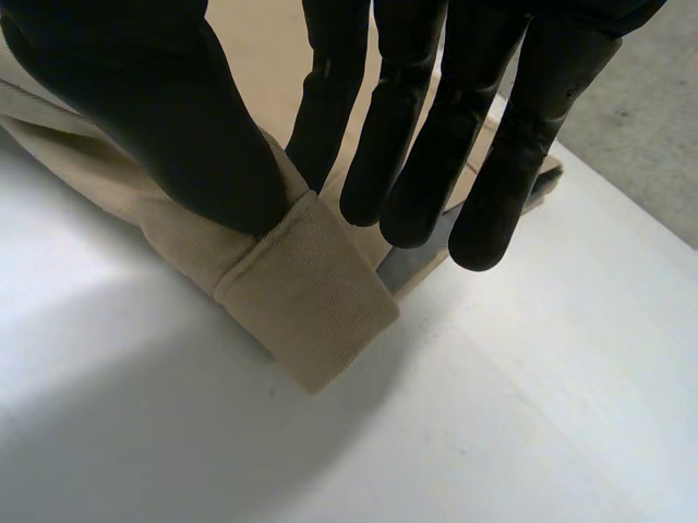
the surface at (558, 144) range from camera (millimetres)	636
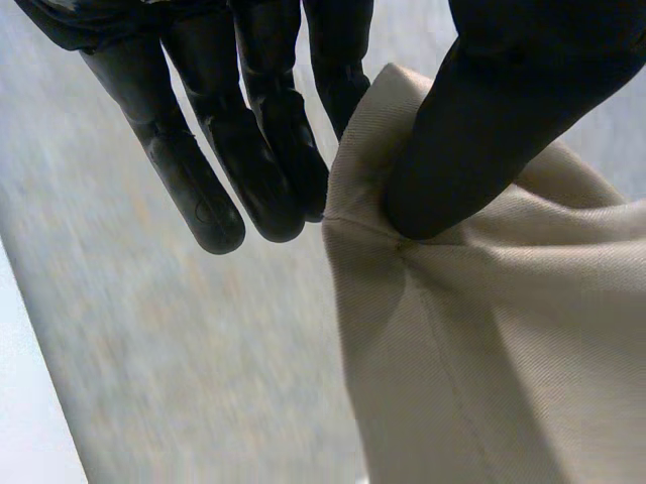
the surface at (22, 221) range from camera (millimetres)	654
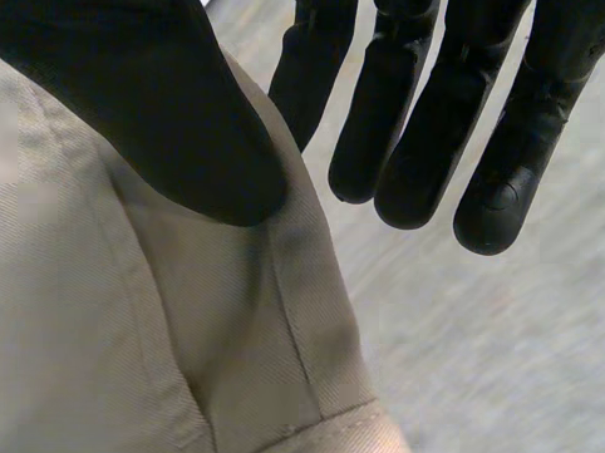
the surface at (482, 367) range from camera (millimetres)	630
